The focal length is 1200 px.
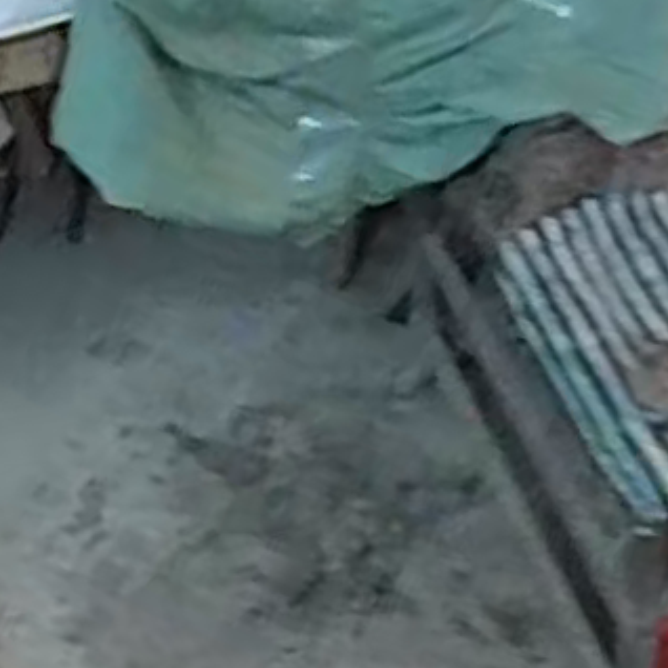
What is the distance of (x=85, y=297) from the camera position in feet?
7.526

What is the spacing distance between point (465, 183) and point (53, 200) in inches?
46.02

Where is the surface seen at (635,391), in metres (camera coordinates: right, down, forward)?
(0.256, 0.049, 1.012)

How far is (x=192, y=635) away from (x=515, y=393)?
0.598 metres

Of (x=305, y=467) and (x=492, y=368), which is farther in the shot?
(x=305, y=467)

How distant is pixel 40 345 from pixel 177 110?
1104mm

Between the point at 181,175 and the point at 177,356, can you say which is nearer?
the point at 181,175

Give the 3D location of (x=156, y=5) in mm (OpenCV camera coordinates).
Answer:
(-170, -315, 1156)

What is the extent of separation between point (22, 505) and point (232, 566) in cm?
42.7

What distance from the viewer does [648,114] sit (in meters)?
1.147

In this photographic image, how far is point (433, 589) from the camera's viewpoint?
1.822m

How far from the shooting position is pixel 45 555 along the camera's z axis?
75.81 inches

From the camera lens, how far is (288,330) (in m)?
2.219

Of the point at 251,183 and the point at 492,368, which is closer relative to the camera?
the point at 251,183

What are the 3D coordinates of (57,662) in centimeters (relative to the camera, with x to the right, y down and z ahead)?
(-40.7, 48.5, 178.5)

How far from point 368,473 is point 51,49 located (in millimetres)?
823

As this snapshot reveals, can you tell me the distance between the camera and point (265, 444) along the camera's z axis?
79.91 inches

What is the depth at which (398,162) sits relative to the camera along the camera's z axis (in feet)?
4.064

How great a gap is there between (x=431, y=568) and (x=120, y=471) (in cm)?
55.3

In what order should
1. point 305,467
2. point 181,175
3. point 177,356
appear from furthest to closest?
point 177,356 → point 305,467 → point 181,175

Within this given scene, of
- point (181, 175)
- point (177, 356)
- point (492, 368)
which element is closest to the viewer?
point (181, 175)

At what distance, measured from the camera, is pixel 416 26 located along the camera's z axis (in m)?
1.171

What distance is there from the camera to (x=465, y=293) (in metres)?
1.685
